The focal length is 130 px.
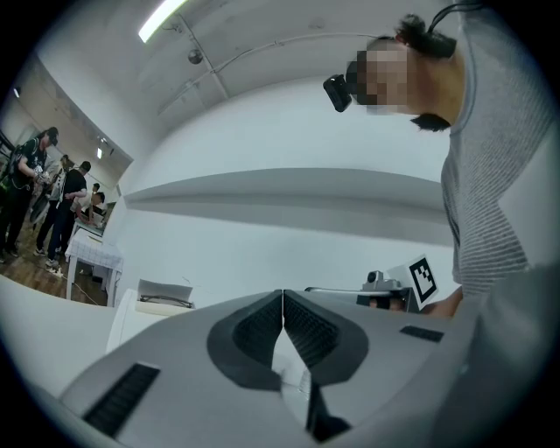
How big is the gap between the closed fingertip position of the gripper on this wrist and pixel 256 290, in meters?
0.402

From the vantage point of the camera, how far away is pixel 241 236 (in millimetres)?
560

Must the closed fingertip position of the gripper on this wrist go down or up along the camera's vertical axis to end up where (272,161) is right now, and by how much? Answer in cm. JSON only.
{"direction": "up", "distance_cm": 27.6}

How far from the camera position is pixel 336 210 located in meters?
0.484

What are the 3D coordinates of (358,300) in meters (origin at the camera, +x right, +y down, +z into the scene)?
(0.099, 0.097, 0.140)

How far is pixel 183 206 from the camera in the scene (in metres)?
0.797

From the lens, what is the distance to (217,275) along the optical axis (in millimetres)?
521

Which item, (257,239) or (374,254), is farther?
(257,239)

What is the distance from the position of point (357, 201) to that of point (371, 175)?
0.140 meters

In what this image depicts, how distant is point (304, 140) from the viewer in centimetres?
41.4

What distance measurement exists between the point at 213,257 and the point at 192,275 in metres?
0.158

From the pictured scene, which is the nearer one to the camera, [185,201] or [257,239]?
[257,239]

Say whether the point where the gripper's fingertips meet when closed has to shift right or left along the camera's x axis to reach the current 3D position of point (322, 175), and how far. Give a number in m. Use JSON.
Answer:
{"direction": "right", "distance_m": 0.132}

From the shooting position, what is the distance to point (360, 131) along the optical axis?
34.8 cm

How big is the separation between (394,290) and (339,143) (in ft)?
1.407

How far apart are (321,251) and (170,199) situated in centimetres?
119.0

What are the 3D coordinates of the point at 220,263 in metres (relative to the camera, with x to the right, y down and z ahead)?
(-0.259, 0.174, 0.538)

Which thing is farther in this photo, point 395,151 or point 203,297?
point 203,297

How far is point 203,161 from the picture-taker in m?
0.602

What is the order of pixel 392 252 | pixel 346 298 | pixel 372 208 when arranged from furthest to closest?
pixel 372 208 → pixel 392 252 → pixel 346 298

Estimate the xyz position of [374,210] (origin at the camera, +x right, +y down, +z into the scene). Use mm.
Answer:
(360, -52, 438)

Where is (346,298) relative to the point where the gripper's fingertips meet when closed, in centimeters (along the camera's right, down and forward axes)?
(7.6, 4.2, 3.6)

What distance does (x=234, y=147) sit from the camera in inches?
21.28

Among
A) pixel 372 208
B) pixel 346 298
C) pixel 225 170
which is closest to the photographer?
pixel 346 298

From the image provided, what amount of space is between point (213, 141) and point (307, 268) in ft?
2.688

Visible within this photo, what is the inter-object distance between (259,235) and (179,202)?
0.748 m

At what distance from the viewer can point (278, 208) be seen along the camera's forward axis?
22.03 inches
